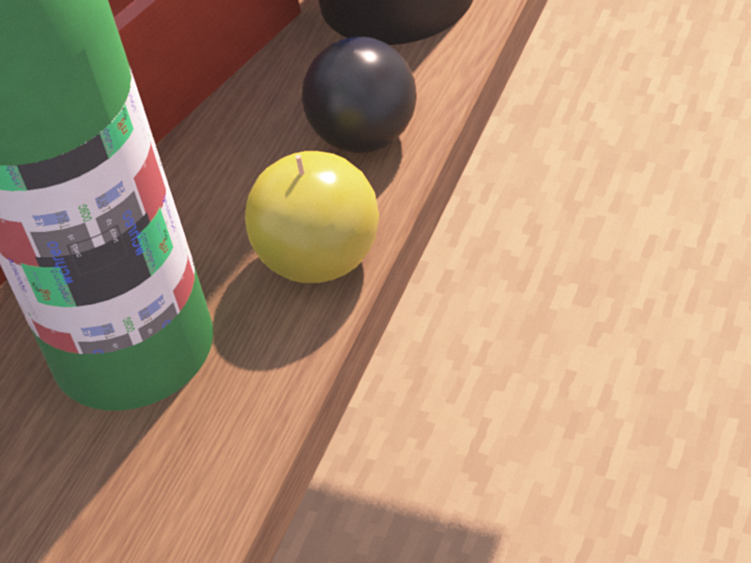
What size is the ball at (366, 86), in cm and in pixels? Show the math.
Physical size ≈ 5.5 cm
Opposite edges: (318, 135), (399, 54)
Size in pixels = sqrt((399 - 318)^2 + (135 - 54)^2) = 115 px
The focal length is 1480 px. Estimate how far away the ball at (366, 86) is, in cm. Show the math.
Distance from the camera = focal length * physical size / size in pixels = 1480 * 5.5 / 115 = 70.8 cm
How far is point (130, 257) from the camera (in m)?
0.592
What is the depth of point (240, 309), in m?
0.683
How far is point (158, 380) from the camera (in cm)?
64.4
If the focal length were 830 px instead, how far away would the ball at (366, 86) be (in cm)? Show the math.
Distance from the camera = focal length * physical size / size in pixels = 830 * 5.5 / 115 = 39.7 cm
